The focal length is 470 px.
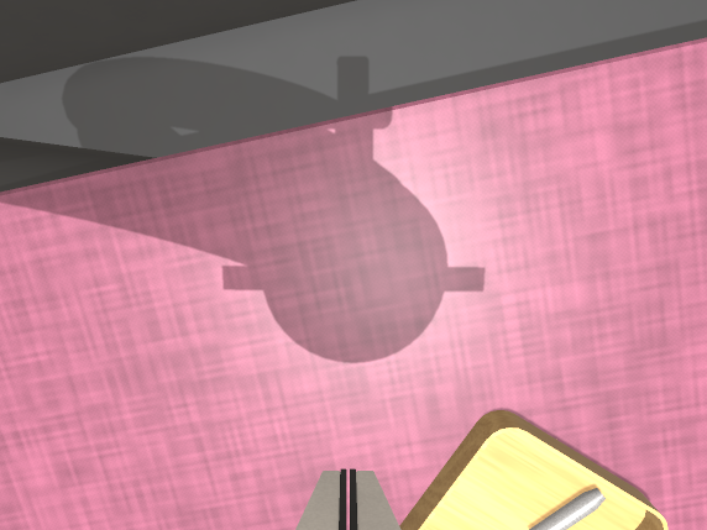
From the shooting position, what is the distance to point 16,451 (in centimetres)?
24.6

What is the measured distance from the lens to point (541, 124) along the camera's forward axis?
0.215 m

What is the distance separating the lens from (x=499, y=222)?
0.731 ft

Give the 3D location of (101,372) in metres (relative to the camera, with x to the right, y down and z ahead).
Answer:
(-0.129, 0.055, 0.238)

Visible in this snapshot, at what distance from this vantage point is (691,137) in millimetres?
215

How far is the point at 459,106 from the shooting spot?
8.43 inches

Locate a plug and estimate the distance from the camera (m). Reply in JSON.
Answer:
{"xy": [560, 520], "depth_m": 0.237}

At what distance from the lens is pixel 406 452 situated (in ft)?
0.799

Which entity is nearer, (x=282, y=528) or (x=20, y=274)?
(x=20, y=274)

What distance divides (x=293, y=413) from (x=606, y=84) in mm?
216

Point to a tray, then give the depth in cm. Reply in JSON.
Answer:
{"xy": [522, 502], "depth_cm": 24.4}

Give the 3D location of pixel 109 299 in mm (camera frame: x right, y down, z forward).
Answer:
(-121, 17, 231)

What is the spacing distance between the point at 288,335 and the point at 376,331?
0.044m

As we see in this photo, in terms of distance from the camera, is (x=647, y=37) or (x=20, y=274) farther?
(x=647, y=37)

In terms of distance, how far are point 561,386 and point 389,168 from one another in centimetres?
13.9

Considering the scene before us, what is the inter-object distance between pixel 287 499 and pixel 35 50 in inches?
33.19

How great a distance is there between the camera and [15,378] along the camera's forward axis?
0.784ft

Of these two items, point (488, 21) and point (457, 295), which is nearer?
point (457, 295)

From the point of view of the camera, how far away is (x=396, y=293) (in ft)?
0.752
